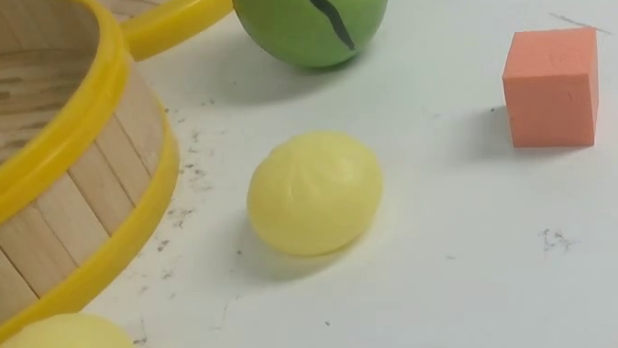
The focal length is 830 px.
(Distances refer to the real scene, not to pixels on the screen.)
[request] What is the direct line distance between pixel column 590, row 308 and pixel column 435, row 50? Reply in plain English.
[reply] Close to 19.5 cm.
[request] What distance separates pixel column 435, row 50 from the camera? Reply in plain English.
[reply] Somewhere near 43.1 cm.
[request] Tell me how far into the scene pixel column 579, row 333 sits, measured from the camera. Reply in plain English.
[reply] 26.6 cm.
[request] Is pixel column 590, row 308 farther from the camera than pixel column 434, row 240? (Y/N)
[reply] N
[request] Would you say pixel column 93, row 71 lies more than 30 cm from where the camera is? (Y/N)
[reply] Y
